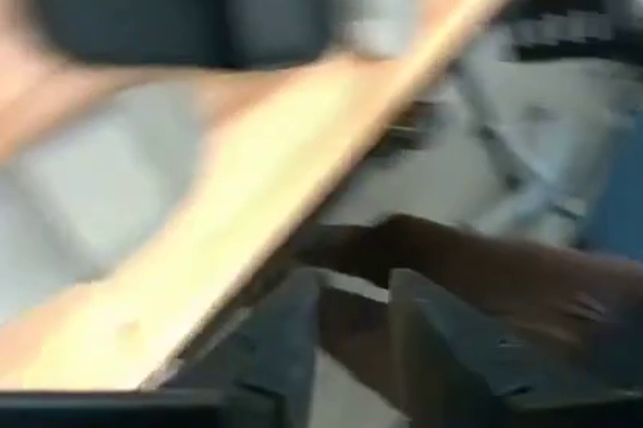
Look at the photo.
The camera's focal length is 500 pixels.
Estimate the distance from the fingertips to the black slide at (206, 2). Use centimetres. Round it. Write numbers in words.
thirty-one centimetres
